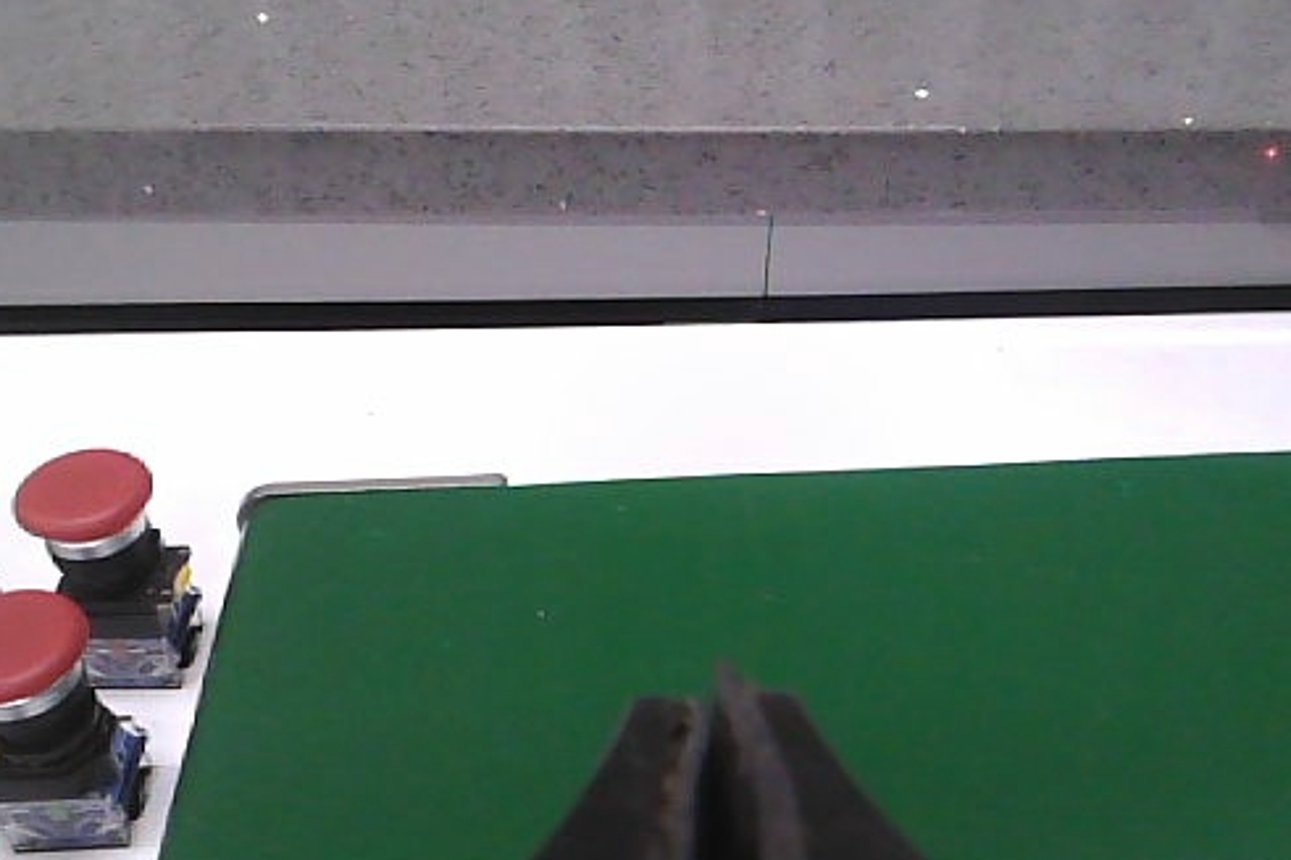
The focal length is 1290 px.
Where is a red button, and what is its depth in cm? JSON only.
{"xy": [85, 495], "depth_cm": 37.7}
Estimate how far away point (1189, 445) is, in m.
0.525
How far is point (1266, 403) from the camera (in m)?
0.547
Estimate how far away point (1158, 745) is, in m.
0.324
